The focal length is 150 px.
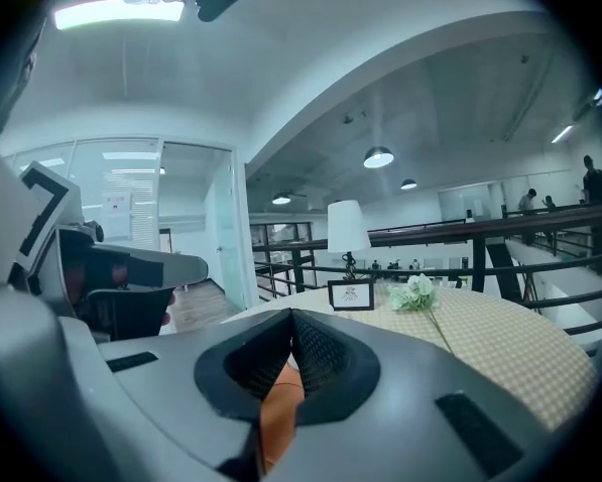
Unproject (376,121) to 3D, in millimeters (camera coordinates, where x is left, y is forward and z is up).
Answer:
(-1570, 2440, 2416)

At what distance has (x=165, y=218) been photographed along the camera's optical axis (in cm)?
310.1

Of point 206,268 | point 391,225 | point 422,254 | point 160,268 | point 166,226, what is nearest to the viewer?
point 160,268

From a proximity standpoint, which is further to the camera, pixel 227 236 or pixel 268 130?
pixel 227 236

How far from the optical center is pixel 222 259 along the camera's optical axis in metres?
2.236

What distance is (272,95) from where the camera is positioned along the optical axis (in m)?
1.342

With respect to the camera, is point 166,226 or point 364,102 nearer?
point 364,102

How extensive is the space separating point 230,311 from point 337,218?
2355mm

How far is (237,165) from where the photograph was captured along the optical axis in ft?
5.749

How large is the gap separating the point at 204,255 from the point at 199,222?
0.974 m

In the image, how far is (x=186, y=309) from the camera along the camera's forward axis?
216.5 cm

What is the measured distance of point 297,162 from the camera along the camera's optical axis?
12.688 ft

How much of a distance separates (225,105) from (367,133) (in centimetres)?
290.7

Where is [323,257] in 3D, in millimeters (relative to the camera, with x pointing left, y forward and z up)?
(-1062, 7215, -797)

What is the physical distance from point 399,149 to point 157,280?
5.032 metres

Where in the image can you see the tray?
(276, 417)

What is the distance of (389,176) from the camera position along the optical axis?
454.3 centimetres

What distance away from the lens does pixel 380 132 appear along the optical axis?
9.142 feet
